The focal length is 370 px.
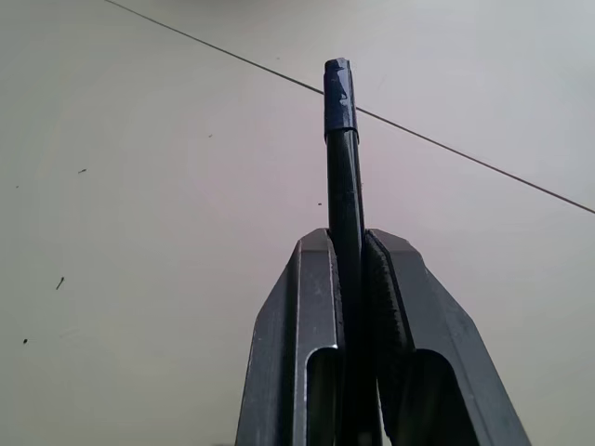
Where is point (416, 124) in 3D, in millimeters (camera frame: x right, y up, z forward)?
(79, 63, 232)

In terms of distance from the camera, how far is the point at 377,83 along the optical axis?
9.99 inches

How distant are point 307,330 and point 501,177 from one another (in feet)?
0.639

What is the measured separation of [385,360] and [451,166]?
0.575 feet

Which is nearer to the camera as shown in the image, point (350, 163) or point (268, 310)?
point (268, 310)

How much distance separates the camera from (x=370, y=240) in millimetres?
89

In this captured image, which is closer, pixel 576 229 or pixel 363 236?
pixel 363 236

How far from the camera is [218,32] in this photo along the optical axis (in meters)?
0.292

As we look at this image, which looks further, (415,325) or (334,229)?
(334,229)

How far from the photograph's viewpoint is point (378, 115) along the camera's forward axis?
237 mm

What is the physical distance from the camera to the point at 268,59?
0.271m

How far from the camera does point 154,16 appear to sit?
30.8 cm

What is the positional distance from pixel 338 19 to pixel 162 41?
0.471 feet

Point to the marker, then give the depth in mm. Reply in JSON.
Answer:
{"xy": [343, 185], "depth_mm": 97}

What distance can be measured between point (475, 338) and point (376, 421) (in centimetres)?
2.6

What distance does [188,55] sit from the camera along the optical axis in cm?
27.7

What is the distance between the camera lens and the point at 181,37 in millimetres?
290

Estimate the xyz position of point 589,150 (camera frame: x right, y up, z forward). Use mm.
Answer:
(180, 44, 219)
